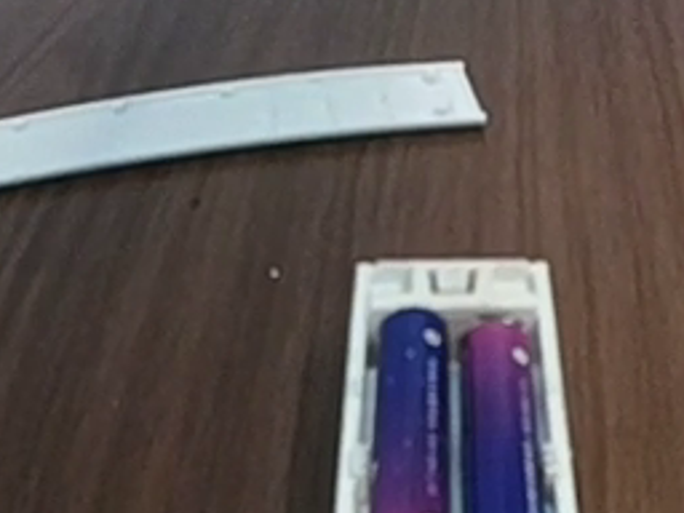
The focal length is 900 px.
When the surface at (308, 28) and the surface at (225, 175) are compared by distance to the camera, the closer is the surface at (225, 175).
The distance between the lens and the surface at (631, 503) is 12.6 cm.
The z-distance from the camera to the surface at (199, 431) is 14.4 cm.
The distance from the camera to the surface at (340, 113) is 21.2 cm.
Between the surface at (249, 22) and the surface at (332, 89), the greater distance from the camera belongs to the surface at (249, 22).
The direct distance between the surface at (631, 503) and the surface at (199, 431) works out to 7.0 cm.
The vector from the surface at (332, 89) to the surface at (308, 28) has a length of 4.3 cm.
